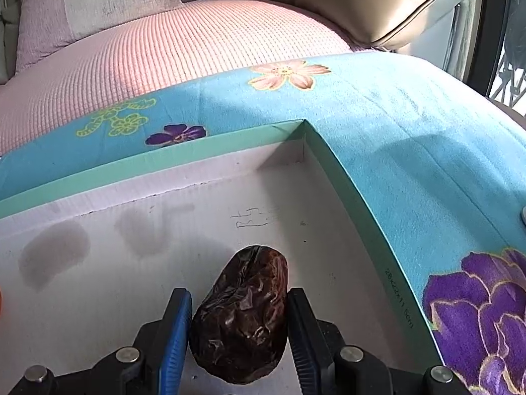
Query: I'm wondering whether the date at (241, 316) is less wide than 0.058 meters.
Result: Yes.
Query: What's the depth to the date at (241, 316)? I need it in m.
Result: 0.101 meters.
